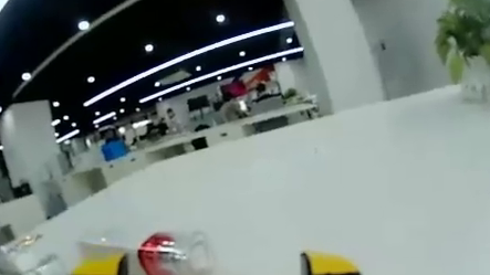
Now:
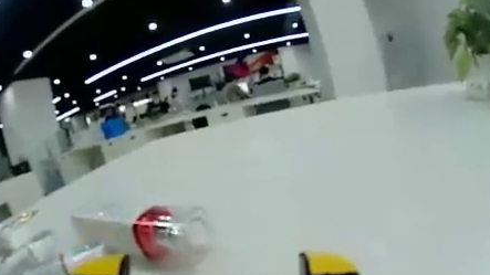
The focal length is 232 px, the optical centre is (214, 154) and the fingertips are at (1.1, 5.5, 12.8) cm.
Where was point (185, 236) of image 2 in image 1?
[188, 260]
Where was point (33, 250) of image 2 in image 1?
[41, 273]
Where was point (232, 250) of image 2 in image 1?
[235, 269]
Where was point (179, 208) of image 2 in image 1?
[182, 233]
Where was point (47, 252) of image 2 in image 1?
out of view
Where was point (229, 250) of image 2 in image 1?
[231, 270]
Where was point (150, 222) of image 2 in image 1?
[154, 248]
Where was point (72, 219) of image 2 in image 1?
[77, 244]
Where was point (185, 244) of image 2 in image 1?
[188, 268]
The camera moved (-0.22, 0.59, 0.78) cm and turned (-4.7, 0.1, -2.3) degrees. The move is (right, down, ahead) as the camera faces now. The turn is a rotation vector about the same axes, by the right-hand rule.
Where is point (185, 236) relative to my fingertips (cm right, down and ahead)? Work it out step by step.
In image 1: (188, 260)
Lens distortion: small
With the camera's turn undone = (188, 260) rotated by (4.7, -0.1, 2.3) degrees = (185, 237)
Disparity in y = 237 − 236 = 1 px, too small to triangulate
Depth by eye ≈ 15.8 cm
Right of the camera ≈ -2.1 cm
Down from the camera ≈ 5.9 cm
Offset = (right, down, depth) − fingertips = (-2.1, 5.9, 15.8) − (1.1, 5.5, 12.8) = (-3.2, 0.4, 3.0) cm
Between the fingers? no
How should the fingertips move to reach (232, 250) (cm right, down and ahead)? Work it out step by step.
In image 1: (235, 269)
Lens distortion: too large to triangulate
Depth by eye ≈ 16.8 cm
Right of the camera ≈ 1.4 cm
Down from the camera ≈ 7.4 cm
Offset = (right, down, depth) − fingertips = (1.4, 7.4, 16.8) − (1.1, 5.5, 12.8) = (0.3, 1.9, 4.0) cm
Between the fingers? no
